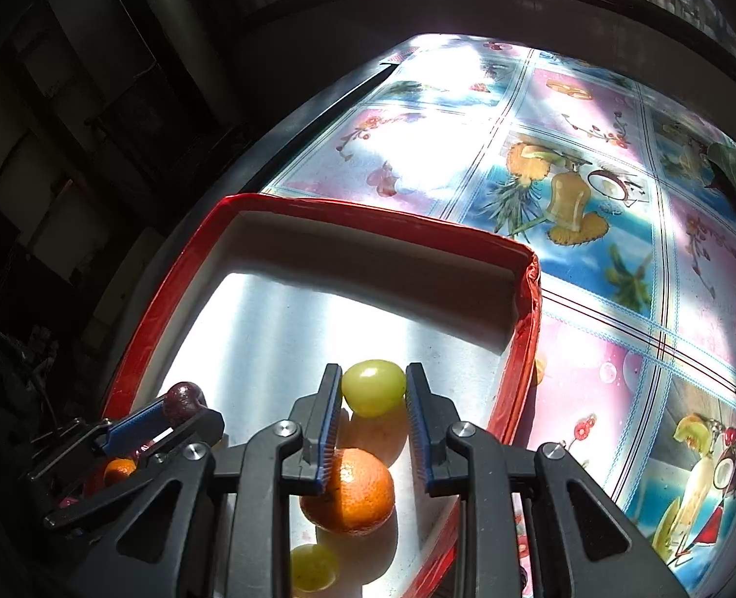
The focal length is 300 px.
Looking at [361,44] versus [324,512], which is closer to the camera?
[324,512]

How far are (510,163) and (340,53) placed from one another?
50.87 inches

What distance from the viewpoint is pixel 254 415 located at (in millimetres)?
138

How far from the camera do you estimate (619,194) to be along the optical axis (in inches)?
5.57

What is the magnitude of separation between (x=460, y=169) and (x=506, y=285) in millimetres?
100

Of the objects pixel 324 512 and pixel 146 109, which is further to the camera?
pixel 146 109

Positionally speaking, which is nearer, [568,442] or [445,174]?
[568,442]

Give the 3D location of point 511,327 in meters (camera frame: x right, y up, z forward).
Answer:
(0.064, -0.013, 0.123)

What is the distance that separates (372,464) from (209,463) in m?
0.06

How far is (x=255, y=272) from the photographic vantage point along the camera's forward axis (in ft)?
0.60

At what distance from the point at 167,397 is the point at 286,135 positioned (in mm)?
254

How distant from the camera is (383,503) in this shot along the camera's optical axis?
0.282ft

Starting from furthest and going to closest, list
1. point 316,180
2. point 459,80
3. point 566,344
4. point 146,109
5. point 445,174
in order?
point 146,109
point 459,80
point 316,180
point 445,174
point 566,344

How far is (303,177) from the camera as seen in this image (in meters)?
0.22

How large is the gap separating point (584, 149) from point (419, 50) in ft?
0.93

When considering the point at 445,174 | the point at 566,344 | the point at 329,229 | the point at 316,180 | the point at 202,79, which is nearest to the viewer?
the point at 566,344

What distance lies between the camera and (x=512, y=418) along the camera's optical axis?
3.34 inches

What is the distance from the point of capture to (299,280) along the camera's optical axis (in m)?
0.17

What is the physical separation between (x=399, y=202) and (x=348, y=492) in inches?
6.36

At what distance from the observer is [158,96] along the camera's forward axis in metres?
0.93

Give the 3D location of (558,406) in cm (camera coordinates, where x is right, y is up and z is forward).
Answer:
(8.3, -4.7, 10.5)

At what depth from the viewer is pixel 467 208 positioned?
16.7 cm

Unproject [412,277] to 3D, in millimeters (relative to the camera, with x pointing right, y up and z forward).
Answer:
(22, 11, 149)
